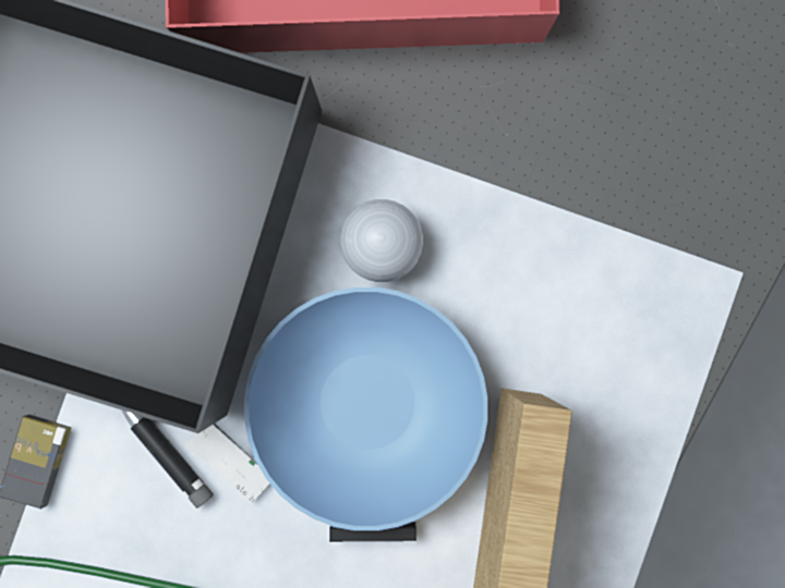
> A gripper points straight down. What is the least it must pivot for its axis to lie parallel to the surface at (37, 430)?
Around 90 deg
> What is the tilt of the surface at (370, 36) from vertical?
Around 0 deg
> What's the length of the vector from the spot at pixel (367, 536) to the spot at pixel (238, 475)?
Around 100 mm
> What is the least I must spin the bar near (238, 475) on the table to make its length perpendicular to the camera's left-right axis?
Around 49 deg
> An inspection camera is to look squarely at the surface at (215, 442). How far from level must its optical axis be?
Around 90 deg
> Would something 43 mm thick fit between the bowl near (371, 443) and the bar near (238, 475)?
No
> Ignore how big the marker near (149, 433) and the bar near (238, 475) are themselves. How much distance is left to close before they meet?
Around 7 mm
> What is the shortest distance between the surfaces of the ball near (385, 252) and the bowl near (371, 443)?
Around 9 mm
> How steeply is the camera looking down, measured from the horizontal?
Around 89 deg
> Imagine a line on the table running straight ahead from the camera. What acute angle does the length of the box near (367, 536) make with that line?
Around 89 deg
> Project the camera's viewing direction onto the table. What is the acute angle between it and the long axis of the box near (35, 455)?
Around 16 deg
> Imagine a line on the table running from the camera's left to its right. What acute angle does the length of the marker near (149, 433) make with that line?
Around 50 deg
